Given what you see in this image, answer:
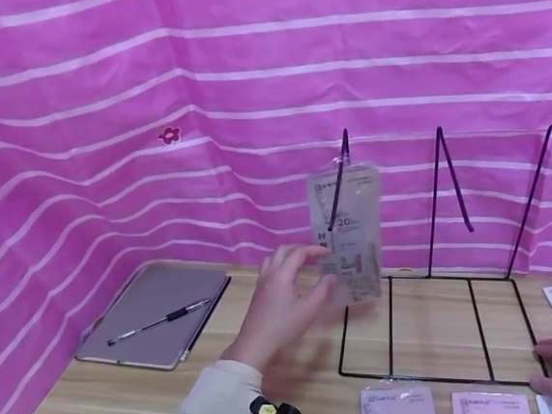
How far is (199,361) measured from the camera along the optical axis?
0.61m

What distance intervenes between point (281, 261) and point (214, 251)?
30.1 centimetres

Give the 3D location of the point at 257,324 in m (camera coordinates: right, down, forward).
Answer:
(-0.020, 0.135, 0.462)

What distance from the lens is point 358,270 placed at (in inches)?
22.21

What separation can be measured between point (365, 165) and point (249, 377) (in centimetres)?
27.1

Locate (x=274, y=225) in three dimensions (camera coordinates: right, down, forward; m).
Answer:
(-0.002, 0.033, 0.704)

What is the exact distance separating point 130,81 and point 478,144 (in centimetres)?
43.6

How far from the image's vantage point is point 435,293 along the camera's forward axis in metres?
0.65

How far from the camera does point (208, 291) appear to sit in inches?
27.89

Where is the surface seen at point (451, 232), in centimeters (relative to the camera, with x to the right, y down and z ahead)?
(26.9, 4.3, 66.4)

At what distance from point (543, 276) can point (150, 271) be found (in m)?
0.64

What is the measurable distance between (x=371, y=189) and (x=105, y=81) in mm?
319

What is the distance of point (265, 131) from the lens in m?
0.58

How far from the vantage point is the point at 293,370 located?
1.848 feet

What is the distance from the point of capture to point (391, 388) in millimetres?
510

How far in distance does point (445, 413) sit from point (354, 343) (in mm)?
153

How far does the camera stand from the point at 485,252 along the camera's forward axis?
65.9 cm

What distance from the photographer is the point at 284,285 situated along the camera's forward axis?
481 millimetres
